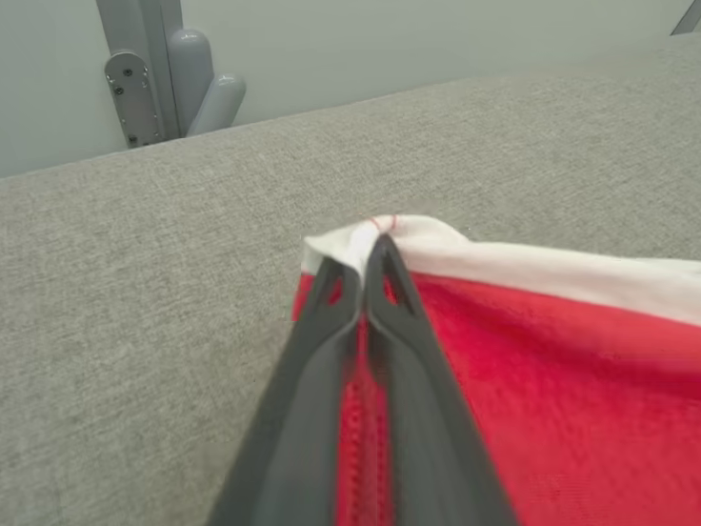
> Taking 0.2 meters as the threshold, is point column 241, row 292 beyond it from the camera? Format: JSON
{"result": false}
> Is it point column 62, row 366 or point column 20, row 207 that's farther from the camera? Format: JSON
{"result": "point column 20, row 207"}
> the depth at point column 119, row 9 in m? Format: JSON
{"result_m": 0.365}
> Compare the depth of point column 278, row 10 and point column 536, row 128; which is closer to the camera? Format: JSON
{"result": "point column 536, row 128"}
